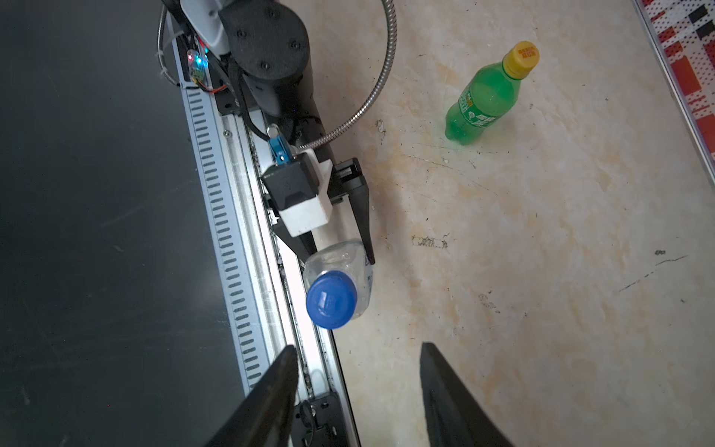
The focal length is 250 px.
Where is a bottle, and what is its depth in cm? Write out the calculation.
Position in the image: (490, 95)
Endpoints: (473, 78), (512, 107)
Size in the image = sqrt((512 - 473)^2 + (107 - 78)^2) = 49 px
Real size ≈ 5.9 cm
Depth = focal length * real size / size in the image = 250 * 5.9 / 49 = 30.1 cm
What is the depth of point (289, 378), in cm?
8.5
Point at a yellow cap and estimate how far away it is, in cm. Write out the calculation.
Position in the image: (520, 61)
Endpoints: (511, 49), (531, 70)
Size in the image = sqrt((531 - 511)^2 + (70 - 49)^2) = 29 px
Real size ≈ 3.0 cm
Depth = focal length * real size / size in the image = 250 * 3.0 / 29 = 25.9 cm
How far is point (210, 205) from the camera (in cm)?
37.6
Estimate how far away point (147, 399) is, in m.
0.337
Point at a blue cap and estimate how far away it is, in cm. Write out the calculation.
Position in the image: (331, 298)
Endpoints: (307, 292), (355, 306)
Size in the image = sqrt((355 - 307)^2 + (306 - 292)^2) = 50 px
Real size ≈ 3.1 cm
Depth = focal length * real size / size in the image = 250 * 3.1 / 50 = 15.5 cm
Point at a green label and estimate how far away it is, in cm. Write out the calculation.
Position in the image: (477, 118)
Endpoints: (460, 96), (489, 125)
Size in the image = sqrt((489 - 460)^2 + (125 - 96)^2) = 41 px
Real size ≈ 5.3 cm
Depth = focal length * real size / size in the image = 250 * 5.3 / 41 = 32.3 cm
